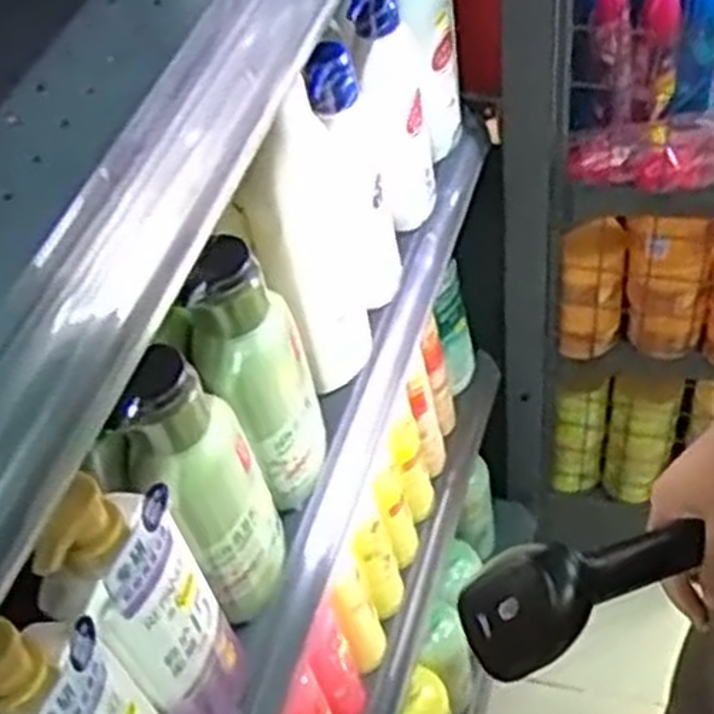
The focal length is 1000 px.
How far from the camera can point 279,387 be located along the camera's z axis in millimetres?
627

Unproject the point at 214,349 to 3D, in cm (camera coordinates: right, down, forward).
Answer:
(-8.1, -0.4, 58.0)

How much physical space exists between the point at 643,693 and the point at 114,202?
3.610 ft

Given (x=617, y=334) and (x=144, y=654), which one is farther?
(x=617, y=334)

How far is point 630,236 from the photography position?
107.0cm

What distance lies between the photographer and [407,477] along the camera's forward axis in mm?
1001

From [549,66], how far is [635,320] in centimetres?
34.4

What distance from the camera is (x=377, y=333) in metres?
0.815

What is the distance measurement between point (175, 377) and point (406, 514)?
52.3 centimetres

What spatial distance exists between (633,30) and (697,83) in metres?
0.116

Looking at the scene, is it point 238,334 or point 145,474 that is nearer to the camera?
point 145,474

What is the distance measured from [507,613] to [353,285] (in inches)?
13.42

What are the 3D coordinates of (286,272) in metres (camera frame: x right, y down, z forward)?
(-0.048, -0.057, 0.707)

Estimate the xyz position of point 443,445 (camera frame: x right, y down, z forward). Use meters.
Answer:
(0.096, 0.100, 1.106)

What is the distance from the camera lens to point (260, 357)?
1.990ft

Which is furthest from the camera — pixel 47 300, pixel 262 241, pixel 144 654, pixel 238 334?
pixel 262 241

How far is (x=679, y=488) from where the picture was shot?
21.71 inches

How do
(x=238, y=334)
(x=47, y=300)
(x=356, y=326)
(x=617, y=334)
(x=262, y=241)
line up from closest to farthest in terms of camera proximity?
1. (x=47, y=300)
2. (x=238, y=334)
3. (x=262, y=241)
4. (x=356, y=326)
5. (x=617, y=334)

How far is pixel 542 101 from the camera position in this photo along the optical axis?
986 mm

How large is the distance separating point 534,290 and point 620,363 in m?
0.186

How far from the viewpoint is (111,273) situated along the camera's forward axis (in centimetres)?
39.9

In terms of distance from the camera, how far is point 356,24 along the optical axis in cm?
75.0

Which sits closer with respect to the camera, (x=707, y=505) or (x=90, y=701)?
(x=90, y=701)
